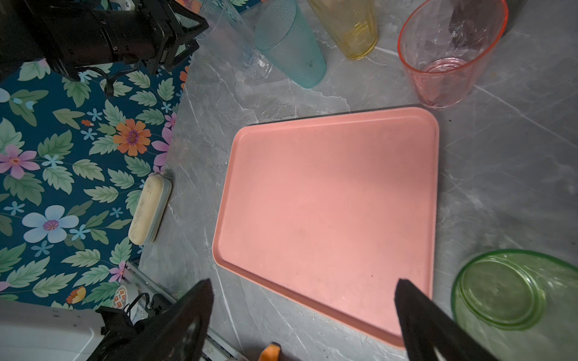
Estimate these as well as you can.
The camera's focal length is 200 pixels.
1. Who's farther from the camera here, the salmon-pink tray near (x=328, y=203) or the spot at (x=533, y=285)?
the salmon-pink tray near (x=328, y=203)
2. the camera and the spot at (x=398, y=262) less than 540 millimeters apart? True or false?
true
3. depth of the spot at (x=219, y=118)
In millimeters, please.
523 millimeters
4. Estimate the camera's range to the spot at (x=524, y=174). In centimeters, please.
20.6 centimeters
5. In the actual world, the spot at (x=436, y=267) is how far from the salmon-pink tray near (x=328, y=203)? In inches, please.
5.8 inches
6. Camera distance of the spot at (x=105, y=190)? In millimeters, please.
587 millimeters
